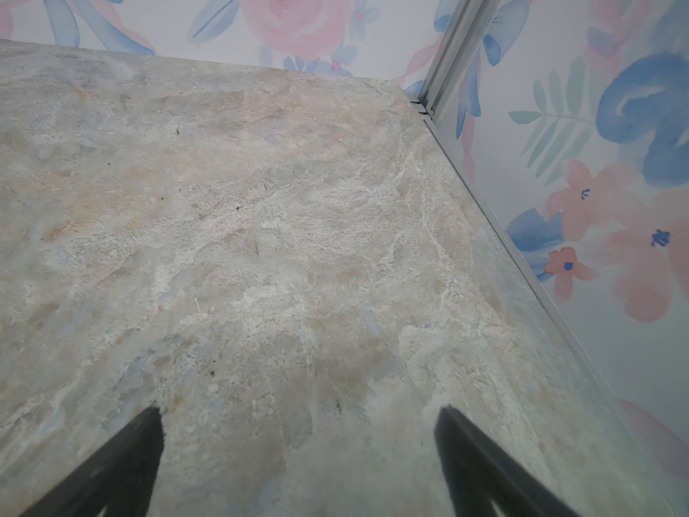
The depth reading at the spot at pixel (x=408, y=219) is 290mm.
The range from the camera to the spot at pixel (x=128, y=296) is 174mm.
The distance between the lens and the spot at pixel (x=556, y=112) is 341mm.
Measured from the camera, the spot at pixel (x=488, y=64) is 416mm away.
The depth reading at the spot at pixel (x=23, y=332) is 145mm.
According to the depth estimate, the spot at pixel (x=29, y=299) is 155mm from the camera.
